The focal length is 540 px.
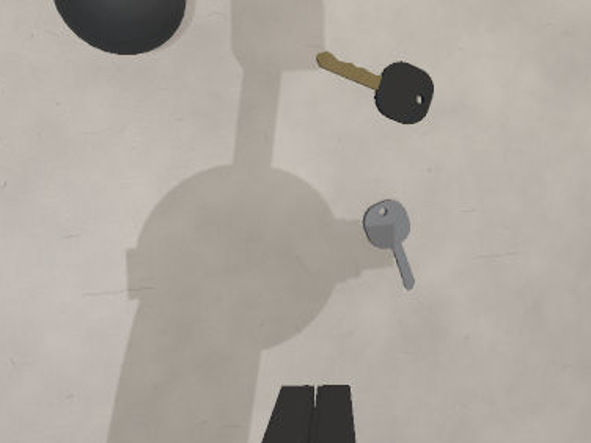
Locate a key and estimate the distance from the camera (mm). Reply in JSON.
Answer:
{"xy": [390, 233], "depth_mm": 253}

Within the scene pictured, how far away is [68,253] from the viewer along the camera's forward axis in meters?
0.23

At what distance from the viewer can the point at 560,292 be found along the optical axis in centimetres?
28.1

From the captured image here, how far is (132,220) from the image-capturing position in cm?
23.2

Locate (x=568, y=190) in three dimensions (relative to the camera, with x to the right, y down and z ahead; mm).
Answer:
(145, -16, 275)

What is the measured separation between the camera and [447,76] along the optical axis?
0.25m

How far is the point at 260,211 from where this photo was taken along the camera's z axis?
9.55 inches

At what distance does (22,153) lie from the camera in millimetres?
221

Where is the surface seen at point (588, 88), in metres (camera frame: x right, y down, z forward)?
(0.157, -0.071, 0.271)

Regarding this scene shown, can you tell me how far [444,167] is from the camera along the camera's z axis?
259 millimetres

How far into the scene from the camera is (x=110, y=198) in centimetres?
23.0

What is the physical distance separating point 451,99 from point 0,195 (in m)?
0.20
